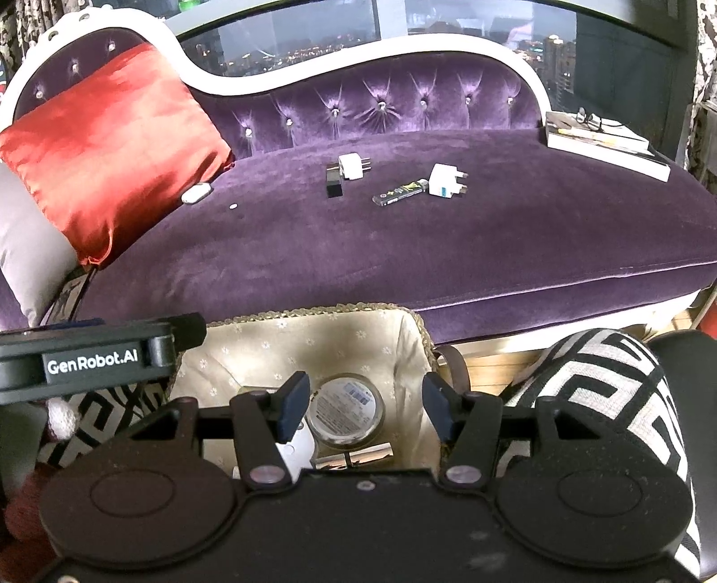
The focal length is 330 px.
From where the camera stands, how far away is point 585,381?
0.13 metres

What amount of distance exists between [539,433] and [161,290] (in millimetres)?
412

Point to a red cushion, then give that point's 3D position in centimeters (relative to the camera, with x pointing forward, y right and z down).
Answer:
[112,144], at (38.7, -42.1, -25.3)

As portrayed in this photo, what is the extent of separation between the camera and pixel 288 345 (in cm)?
31.0

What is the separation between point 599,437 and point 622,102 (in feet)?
4.40

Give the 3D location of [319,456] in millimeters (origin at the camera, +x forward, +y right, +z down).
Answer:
(272, -44, 141)

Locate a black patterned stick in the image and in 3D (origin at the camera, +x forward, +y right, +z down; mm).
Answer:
[401,192], at (411, 42, -134)

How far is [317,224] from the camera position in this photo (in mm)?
398

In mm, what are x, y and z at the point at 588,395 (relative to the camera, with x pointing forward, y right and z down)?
(121, 97, 43)

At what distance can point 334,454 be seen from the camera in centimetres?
27.2

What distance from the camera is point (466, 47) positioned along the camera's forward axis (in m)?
0.55

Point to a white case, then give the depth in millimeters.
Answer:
(196, 193), 507 millimeters

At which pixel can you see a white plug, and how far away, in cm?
(352,166), 45.4 cm

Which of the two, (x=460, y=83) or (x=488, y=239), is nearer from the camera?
(x=488, y=239)

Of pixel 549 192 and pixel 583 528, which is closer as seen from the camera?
pixel 583 528

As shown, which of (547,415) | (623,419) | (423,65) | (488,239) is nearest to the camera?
(547,415)

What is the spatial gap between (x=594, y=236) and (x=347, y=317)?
12.25 inches

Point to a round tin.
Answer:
[347,408]

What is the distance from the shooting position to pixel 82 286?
37.0cm

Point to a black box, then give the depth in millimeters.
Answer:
(334, 184), 430 millimeters

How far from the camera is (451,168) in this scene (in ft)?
1.29

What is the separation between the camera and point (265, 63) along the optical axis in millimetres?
708

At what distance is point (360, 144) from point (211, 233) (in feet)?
1.07
